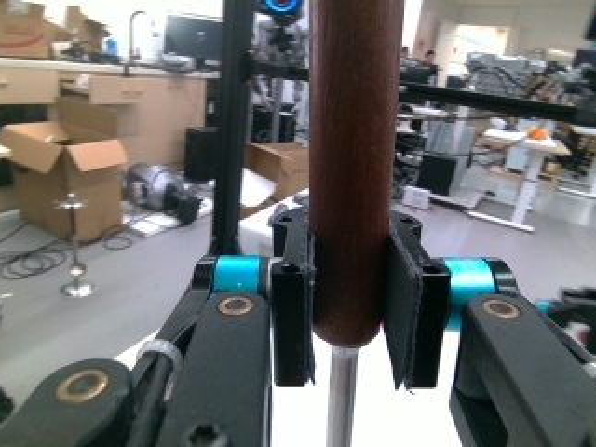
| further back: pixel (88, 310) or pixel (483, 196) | pixel (483, 196) |
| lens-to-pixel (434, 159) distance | 3.38 meters |
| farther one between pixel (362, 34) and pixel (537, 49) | pixel (537, 49) |
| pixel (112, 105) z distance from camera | 2.52 meters |
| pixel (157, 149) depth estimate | 2.99 meters |
